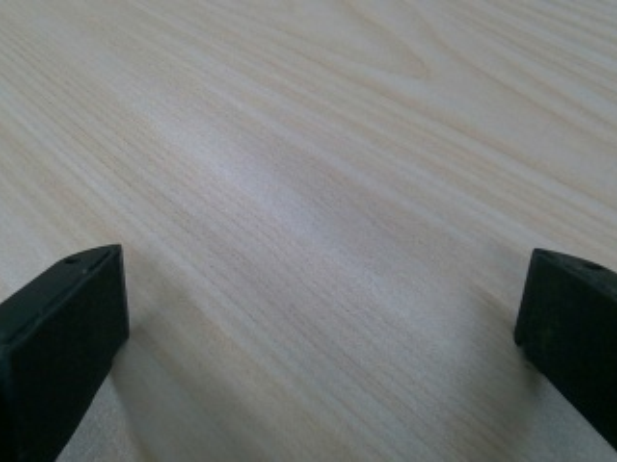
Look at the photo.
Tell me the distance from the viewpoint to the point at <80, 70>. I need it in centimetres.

13.1 centimetres.

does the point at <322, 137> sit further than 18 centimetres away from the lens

No.

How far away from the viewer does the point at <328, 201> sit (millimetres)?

114 millimetres.

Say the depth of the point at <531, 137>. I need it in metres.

0.128 metres.

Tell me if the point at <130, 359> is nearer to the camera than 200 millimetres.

Yes.

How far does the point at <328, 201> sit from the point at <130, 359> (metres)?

0.063 metres.

